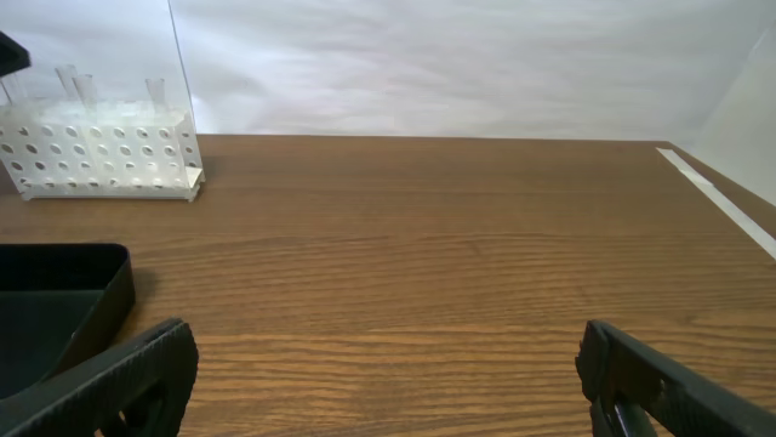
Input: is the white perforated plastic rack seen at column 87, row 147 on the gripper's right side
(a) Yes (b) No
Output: (b)
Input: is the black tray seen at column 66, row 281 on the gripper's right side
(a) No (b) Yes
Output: (a)
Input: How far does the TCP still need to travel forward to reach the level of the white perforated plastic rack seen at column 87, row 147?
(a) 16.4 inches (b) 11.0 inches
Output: (b)
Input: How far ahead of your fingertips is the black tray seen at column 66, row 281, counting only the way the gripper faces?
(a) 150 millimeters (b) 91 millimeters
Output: (a)
